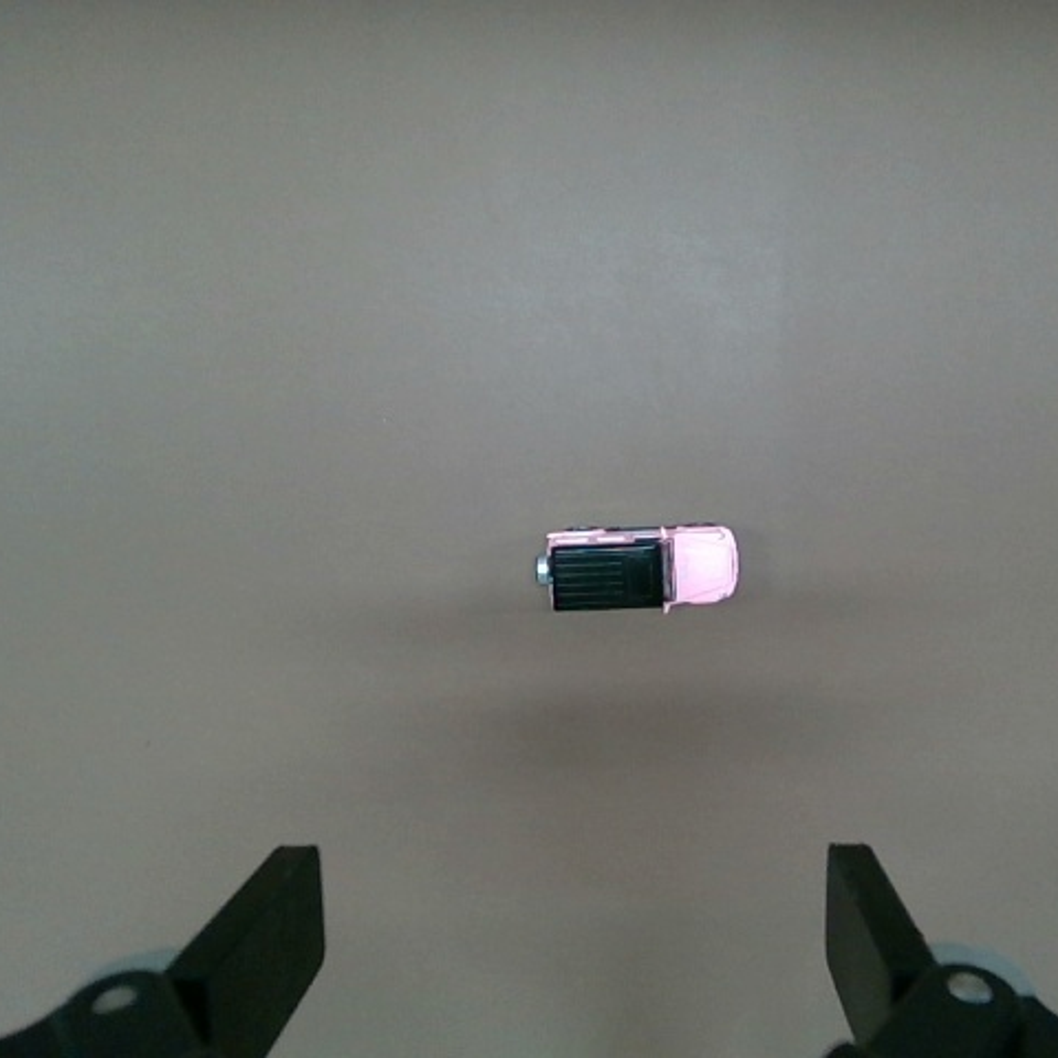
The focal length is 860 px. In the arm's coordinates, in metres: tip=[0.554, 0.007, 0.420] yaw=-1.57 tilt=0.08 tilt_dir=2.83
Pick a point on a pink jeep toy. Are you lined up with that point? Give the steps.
Pink jeep toy: at (591, 567)
Spot straight below the gripper: (631, 532)
Offset right in the image: about -0.025 m
Offset up in the image: about -0.018 m
Image right, in the arm's axes = (cos(yaw), sin(yaw)) = (cos(-1.57), sin(-1.57)) = (0.001, -1.000)
Image up, in the arm's axes = (-sin(yaw), cos(yaw)) = (1.000, 0.001)
Move = offset right * image right + offset up * image up = -0.025 * (0.001, -1.000) + (-0.018) * (1.000, 0.001) = (-0.018, 0.025) m
Goal = tip + move = (0.554, 0.007) + (-0.018, 0.025) = (0.536, 0.032) m
Length of the move = sqrt((-0.018)^2 + 0.025^2) = 0.031 m
Lined up (within 0.02 m)? 0.031 >= 0.02, so no
